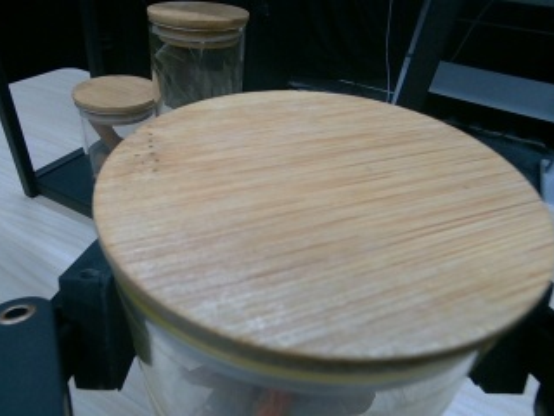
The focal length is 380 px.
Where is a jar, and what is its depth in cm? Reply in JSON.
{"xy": [196, 28], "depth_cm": 22.7}
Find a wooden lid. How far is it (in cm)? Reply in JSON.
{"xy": [322, 234], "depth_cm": 6.2}
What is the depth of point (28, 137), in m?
0.44
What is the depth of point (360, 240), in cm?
6.1
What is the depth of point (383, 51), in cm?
194.5
